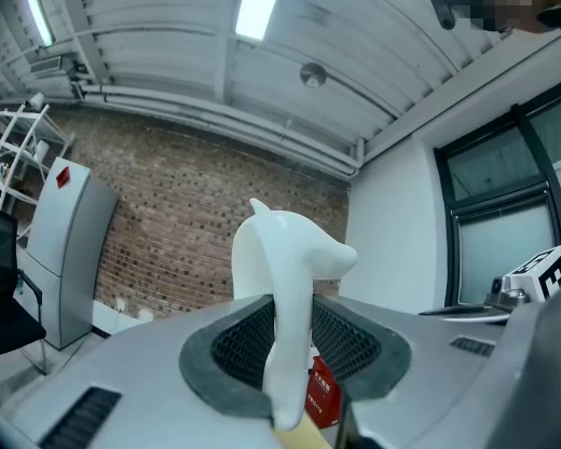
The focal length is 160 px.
### i need the depth for pixel (390,81)
1: 62 centimetres 2: 93 centimetres 3: 206 centimetres 4: 139 centimetres
2: 93 centimetres

### From where this photo was taken, how far away is pixel (264,148)?
1: 311 centimetres 2: 61 centimetres 3: 105 centimetres 4: 181 centimetres
4: 181 centimetres

### Could you estimate how far pixel (357,272) is from the camera?
1: 734 centimetres 2: 341 centimetres 3: 158 centimetres
3: 158 centimetres

### Please tell me the depth of pixel (179,151) as seen from the camera.
1: 151 centimetres 2: 255 centimetres
1: 151 centimetres

### Tell me whether pixel (435,195) is closer to the camera than pixel (316,181).
1: No 2: Yes
2: Yes

### What distance separates pixel (415,173) from the camera?
1: 183 centimetres 2: 113 centimetres 3: 43 centimetres 4: 70 centimetres
2: 113 centimetres

